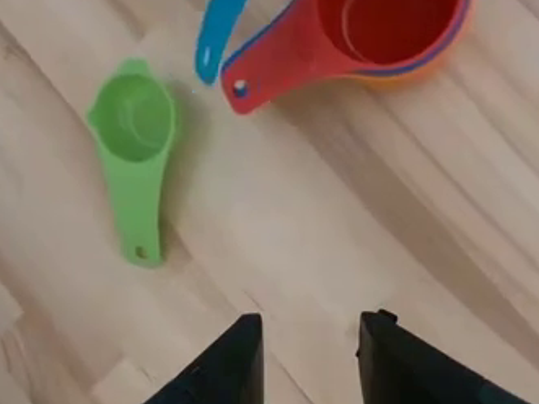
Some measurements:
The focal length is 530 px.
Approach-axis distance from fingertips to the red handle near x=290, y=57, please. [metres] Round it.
about 0.20 m
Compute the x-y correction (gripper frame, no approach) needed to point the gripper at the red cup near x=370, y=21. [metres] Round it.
right by 0.05 m, up by 0.07 m
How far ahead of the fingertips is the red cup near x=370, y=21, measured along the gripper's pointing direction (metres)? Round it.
about 0.25 m
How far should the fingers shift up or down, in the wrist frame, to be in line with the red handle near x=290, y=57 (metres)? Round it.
up by 0.05 m
